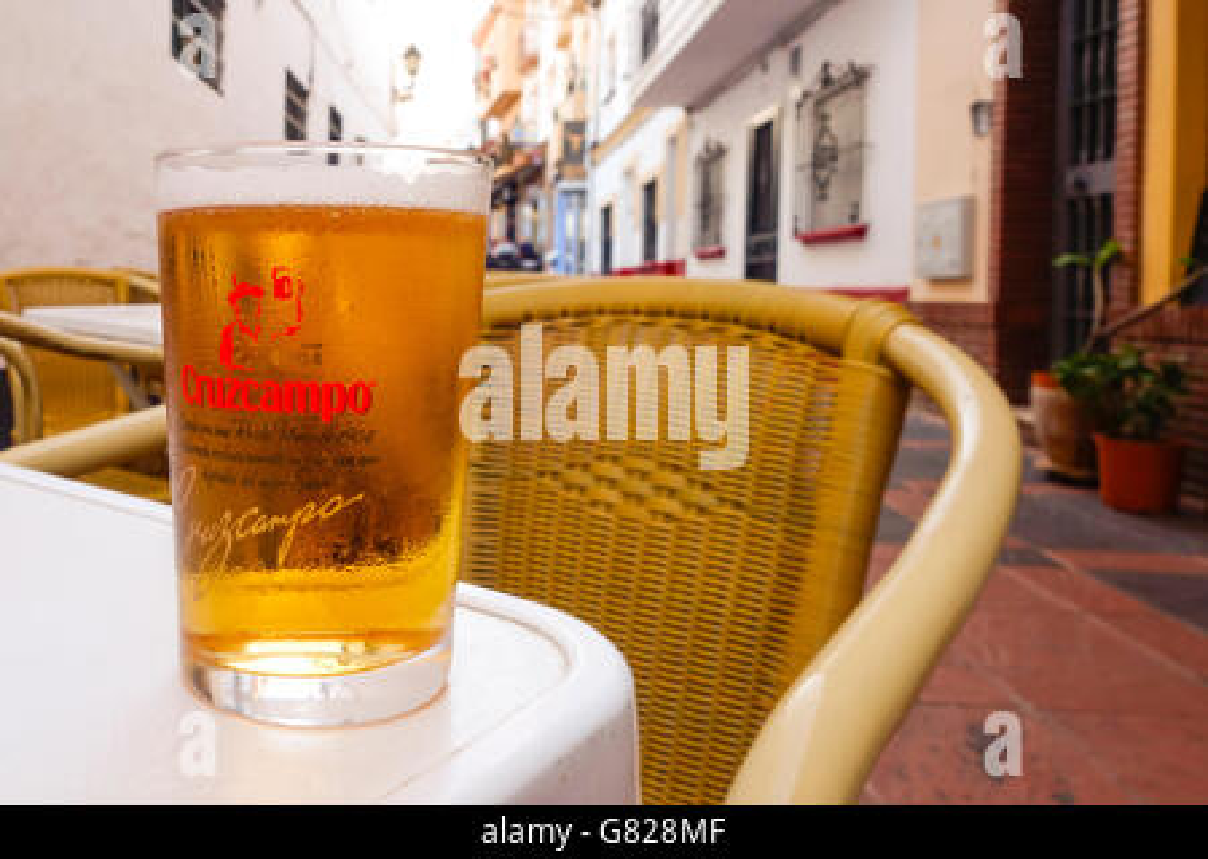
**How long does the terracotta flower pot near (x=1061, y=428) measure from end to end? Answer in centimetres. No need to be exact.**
roughly 29 centimeters

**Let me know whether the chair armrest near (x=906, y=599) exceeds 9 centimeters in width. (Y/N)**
N

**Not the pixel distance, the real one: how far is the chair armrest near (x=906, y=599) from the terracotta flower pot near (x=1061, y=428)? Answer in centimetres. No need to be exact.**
roughly 343 centimeters

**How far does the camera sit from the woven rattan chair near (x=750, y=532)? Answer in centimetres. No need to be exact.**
roughly 108 centimeters

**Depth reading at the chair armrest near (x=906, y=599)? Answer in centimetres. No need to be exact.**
roughly 76 centimeters

